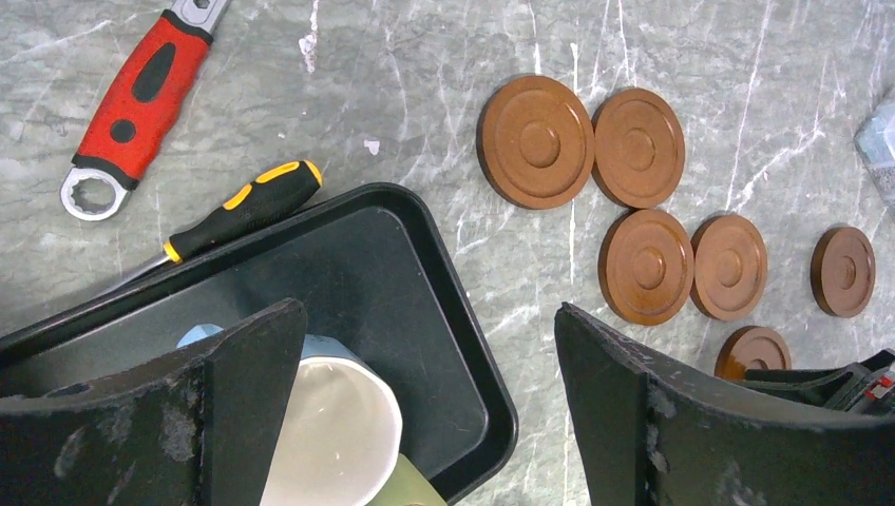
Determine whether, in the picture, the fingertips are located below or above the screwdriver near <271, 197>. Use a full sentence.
In the picture, the fingertips are below the screwdriver near <271, 197>.
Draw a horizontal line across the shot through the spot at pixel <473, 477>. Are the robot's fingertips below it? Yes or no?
No.
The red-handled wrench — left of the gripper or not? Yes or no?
Yes.
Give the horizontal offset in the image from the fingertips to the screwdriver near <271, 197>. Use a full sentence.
Relative to the jaws, the side-to-side position of the screwdriver near <271, 197> is 4.1 inches left.
